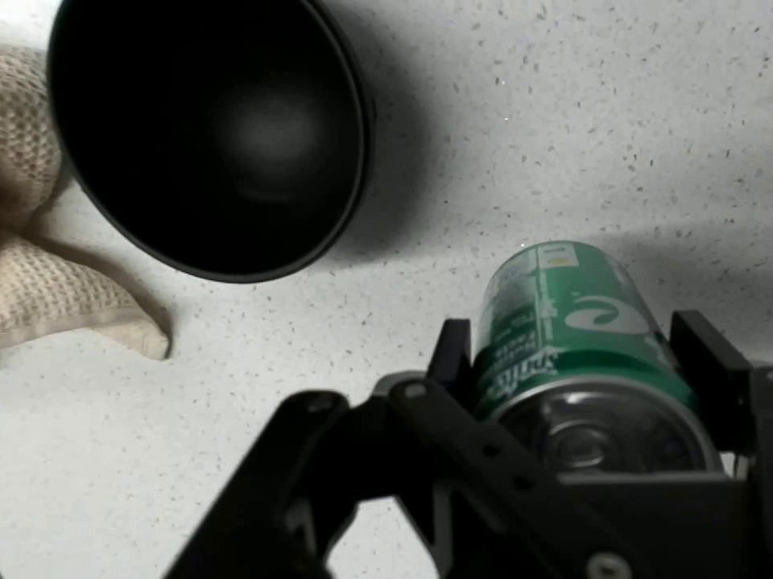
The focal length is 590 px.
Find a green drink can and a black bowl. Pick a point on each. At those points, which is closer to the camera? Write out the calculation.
Green drink can: at (583, 388), depth ≈ 12.4 cm
Black bowl: at (211, 101), depth ≈ 24.9 cm
Depths: 12.4 < 24.9
Answer: green drink can
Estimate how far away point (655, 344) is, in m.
0.140
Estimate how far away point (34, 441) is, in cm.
36.7
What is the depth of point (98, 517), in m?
0.385
